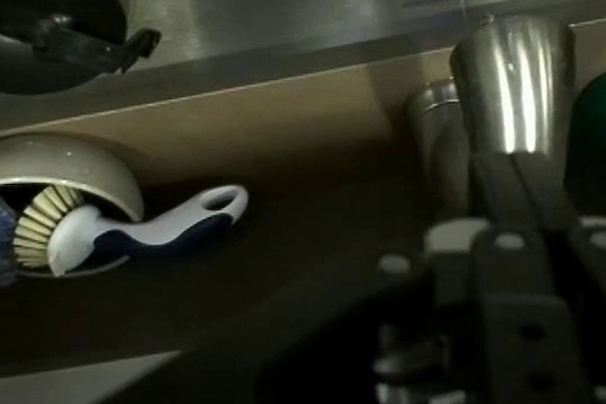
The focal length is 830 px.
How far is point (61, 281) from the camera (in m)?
0.630
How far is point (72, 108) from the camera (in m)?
0.549
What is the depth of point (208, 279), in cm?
61.7
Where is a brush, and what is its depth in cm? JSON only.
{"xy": [67, 237], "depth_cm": 55.0}
